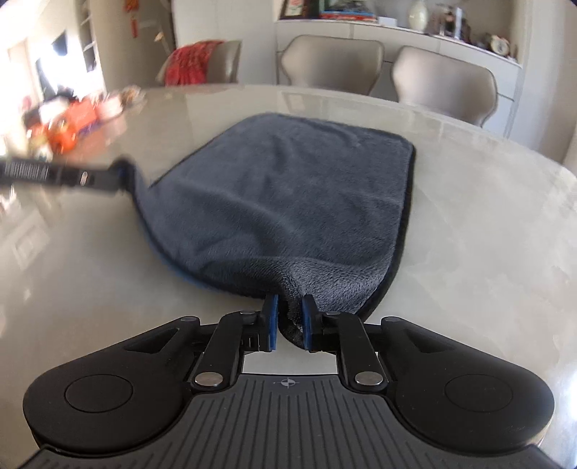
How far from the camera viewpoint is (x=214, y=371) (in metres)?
0.060

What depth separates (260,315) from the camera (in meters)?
0.101

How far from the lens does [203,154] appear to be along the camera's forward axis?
34.2cm

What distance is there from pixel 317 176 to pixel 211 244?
14.1cm

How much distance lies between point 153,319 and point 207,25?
5.878ft

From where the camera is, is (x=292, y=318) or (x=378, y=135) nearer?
(x=292, y=318)

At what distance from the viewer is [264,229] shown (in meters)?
0.232

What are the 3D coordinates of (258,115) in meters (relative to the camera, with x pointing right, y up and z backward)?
(-0.056, 0.218, -0.439)

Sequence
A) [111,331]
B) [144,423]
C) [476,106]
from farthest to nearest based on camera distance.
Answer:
[476,106] > [111,331] > [144,423]

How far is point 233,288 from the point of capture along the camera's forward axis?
187 millimetres

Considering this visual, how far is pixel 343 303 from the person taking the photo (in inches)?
6.24

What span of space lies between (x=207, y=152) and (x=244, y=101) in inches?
10.59

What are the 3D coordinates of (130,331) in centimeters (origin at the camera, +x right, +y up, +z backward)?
(-12.0, -6.9, -17.0)

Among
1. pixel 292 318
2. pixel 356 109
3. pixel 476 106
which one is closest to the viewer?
pixel 292 318

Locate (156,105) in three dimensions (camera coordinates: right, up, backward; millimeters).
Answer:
(-370, 372, -617)

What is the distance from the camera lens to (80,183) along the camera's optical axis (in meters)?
0.146

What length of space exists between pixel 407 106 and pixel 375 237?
0.472m

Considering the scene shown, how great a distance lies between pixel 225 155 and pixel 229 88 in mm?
457

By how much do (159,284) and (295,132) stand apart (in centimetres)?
29.0

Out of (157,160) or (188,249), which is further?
(157,160)

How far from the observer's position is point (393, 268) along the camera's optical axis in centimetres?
19.8

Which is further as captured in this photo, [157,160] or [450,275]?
[157,160]

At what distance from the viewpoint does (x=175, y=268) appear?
20.6 cm
